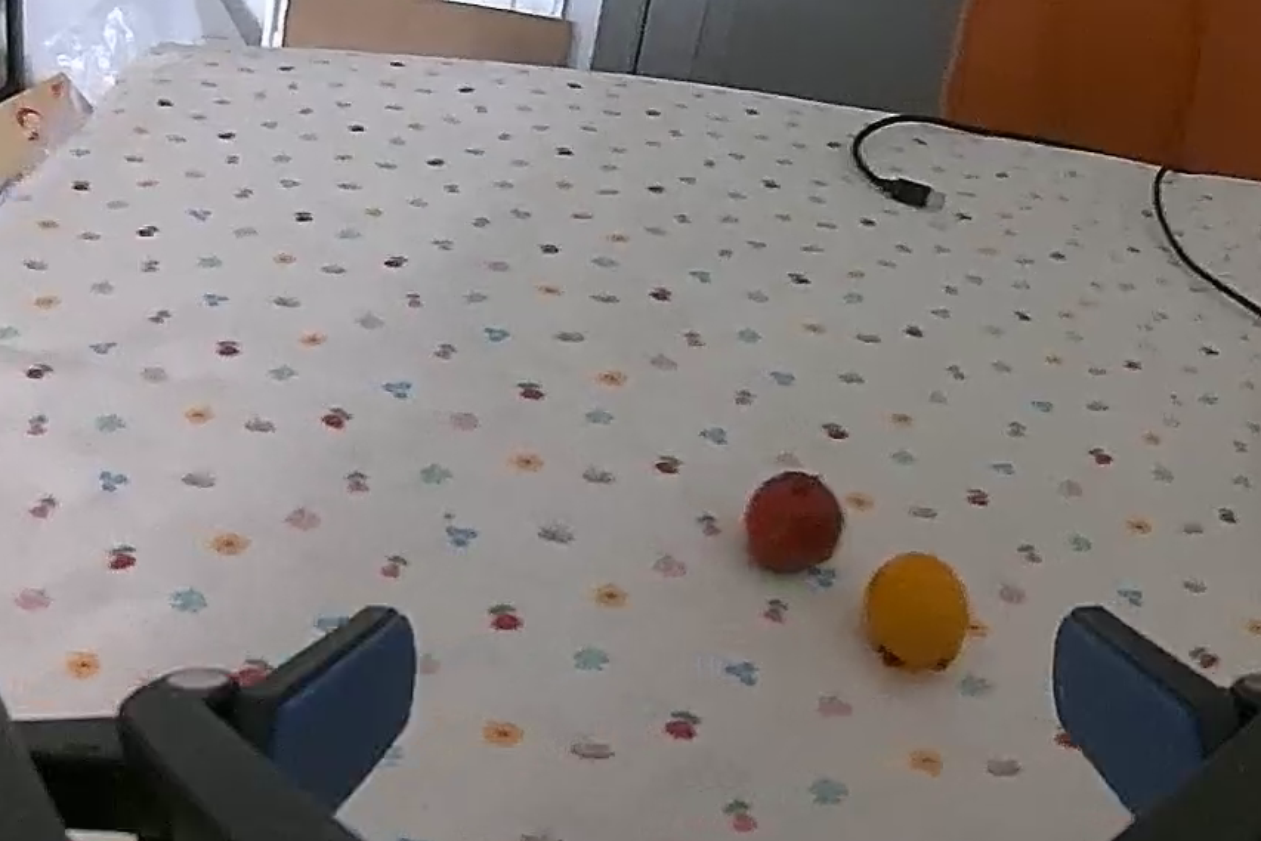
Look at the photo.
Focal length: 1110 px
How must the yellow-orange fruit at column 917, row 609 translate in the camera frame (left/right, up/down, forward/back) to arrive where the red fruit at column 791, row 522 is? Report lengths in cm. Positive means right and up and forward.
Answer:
-2.8, +1.8, +2.0
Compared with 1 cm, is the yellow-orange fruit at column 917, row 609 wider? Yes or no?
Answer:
Yes.
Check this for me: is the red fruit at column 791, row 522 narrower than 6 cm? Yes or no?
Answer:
Yes.
